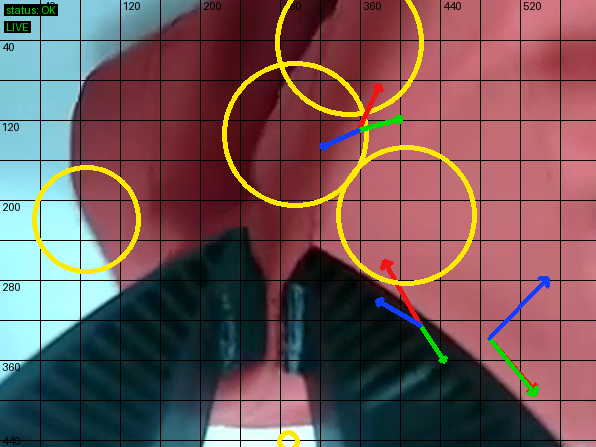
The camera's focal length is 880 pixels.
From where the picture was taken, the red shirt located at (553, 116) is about 19.2 centimeters away.
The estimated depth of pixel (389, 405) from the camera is 9.9 centimeters.
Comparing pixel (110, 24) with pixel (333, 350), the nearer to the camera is pixel (333, 350).
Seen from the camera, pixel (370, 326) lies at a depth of 11.2 centimeters.
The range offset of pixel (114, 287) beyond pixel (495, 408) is 11.7 centimeters.
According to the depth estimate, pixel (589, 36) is 18.7 centimeters from the camera.
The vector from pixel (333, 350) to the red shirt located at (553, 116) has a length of 10.6 centimeters.
